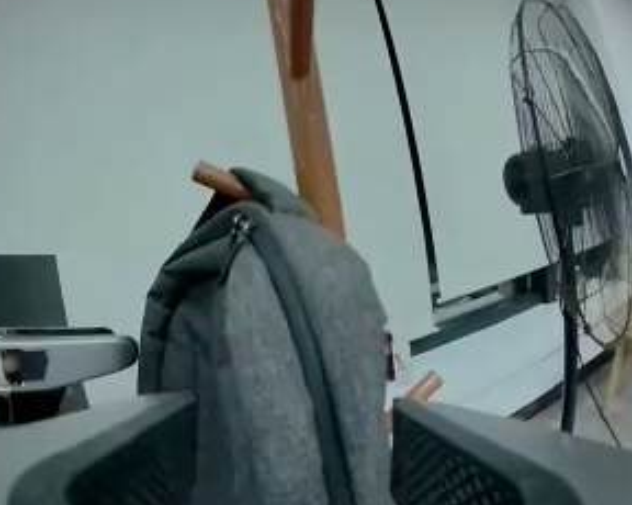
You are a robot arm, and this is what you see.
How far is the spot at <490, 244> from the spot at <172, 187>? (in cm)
137
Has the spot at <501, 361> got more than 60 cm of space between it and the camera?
yes
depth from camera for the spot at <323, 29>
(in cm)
118
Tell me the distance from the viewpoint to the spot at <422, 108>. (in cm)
132
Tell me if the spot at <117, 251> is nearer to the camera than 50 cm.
no
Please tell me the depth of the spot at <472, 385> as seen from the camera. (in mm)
1233
